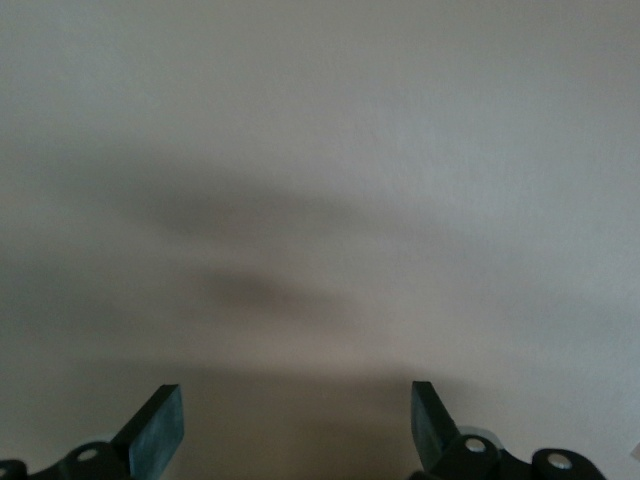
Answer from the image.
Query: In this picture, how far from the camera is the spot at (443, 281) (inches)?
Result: Estimated at 11.3 inches.
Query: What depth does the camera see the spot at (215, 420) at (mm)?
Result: It's roughly 303 millimetres from the lens.
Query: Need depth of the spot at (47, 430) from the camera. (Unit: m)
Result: It's 0.302 metres away.
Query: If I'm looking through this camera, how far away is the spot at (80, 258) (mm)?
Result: Estimated at 280 millimetres.
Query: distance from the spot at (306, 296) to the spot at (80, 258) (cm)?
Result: Just about 16.7 centimetres.
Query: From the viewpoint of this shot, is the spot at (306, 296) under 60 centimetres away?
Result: Yes.
